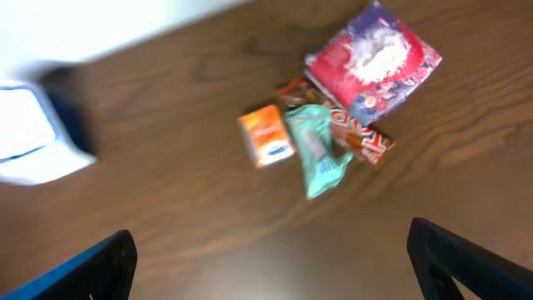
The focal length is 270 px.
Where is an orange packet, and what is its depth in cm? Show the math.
Location: (266, 136)
Edge pixels: (256, 110), (276, 161)
Span in pixels = √((276 − 256)² + (161 − 110)²) = 55 px
Real span ≈ 7.6 cm
Depth = focal length × real span ÷ span in pixels = 270 × 7.6 ÷ 55 = 37.3 cm
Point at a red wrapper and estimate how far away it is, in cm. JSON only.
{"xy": [366, 137], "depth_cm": 35.7}
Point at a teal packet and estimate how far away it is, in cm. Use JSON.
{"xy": [316, 150], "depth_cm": 34.9}
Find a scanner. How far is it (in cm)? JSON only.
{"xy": [33, 132], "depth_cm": 33.3}
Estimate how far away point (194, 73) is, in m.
0.420
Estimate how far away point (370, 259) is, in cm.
36.2
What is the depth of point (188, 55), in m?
0.425
